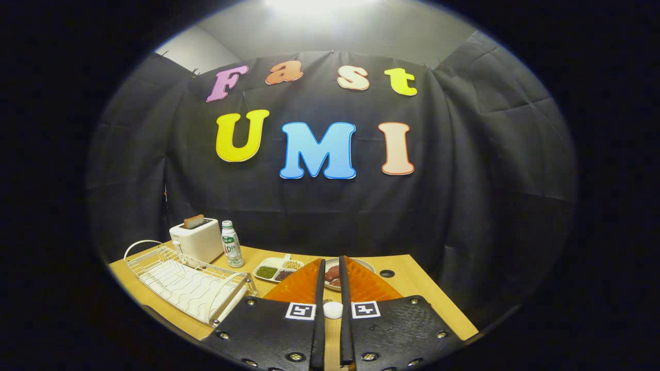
<question>Relative to the camera, is the table at <412, 288> farther off than the small divided tray at <278, 270>? (Y/N)</question>
<answer>N.</answer>
<question>Is it the spot at <343, 178> or the white toaster at <198, 239> that's farther from the camera? Answer in a sentence.</question>
<answer>The farther one is the spot at <343, 178>.</answer>
<question>Can you tell how far the small bottle at <231, 245> is from the camera? Tell me briefly.</question>
<answer>Roughly 18.1 inches from the viewpoint.</answer>
<question>distance camera the spot at <304, 114>
Answer in a sentence.</question>
<answer>It's roughly 27.7 inches from the lens.</answer>
<question>Could you estimate how far the spot at <455, 114> is from the camera? Tell me briefly.</question>
<answer>Depth: 25.6 inches.</answer>
